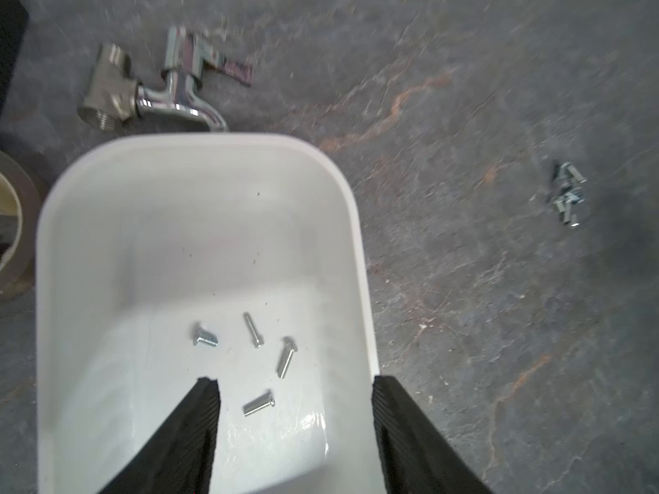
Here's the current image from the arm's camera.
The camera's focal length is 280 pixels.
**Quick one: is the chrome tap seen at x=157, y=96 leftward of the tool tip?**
Yep

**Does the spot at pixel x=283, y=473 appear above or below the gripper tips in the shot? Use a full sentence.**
In the shot, the spot at pixel x=283, y=473 is below the gripper tips.

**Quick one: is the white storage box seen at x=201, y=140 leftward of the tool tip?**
Yep

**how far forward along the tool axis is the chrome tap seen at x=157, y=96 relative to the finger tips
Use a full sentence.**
The forward distance from the fingertips along the gripper's axis to the chrome tap seen at x=157, y=96 is 15.3 cm.

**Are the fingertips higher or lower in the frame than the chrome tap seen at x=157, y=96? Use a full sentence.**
In the frame, the fingertips appear lower than the chrome tap seen at x=157, y=96.

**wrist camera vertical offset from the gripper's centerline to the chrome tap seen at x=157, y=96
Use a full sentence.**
On the wrist cam picture, the chrome tap seen at x=157, y=96 is away from where the fingers aim, vertically, by 8.3 cm up.

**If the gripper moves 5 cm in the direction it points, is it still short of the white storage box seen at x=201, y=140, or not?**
Yep

